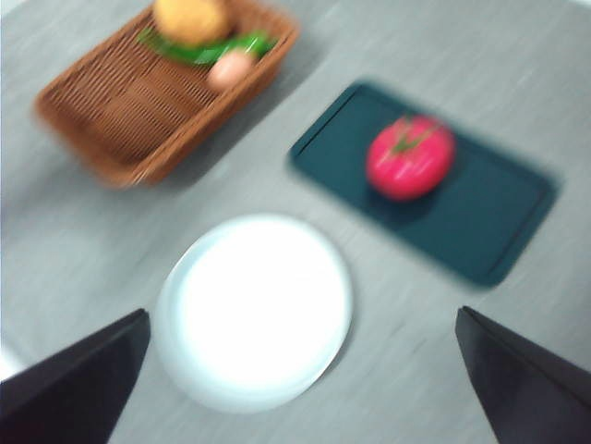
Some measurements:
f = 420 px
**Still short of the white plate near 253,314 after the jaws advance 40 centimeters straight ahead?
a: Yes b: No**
b

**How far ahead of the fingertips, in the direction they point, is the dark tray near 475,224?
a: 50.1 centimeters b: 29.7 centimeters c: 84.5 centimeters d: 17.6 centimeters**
b

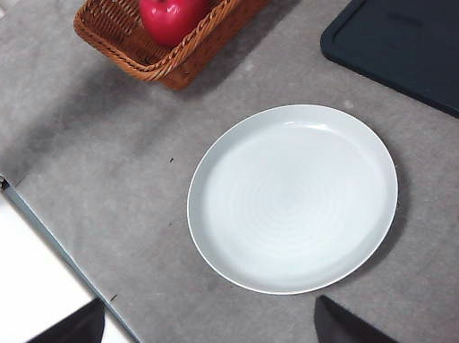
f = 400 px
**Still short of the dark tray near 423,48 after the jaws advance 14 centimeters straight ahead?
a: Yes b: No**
a

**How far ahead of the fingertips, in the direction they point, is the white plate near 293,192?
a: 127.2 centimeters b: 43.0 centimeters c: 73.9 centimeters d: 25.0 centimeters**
d

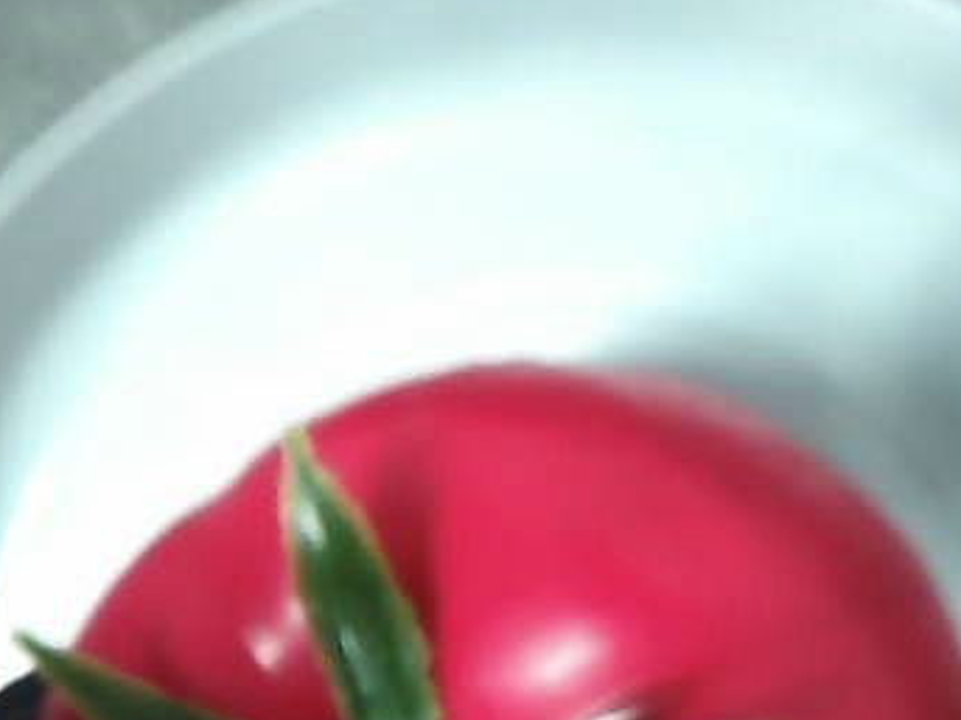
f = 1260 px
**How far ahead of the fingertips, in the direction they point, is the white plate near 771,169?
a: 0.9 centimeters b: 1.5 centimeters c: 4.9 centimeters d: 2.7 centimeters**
c

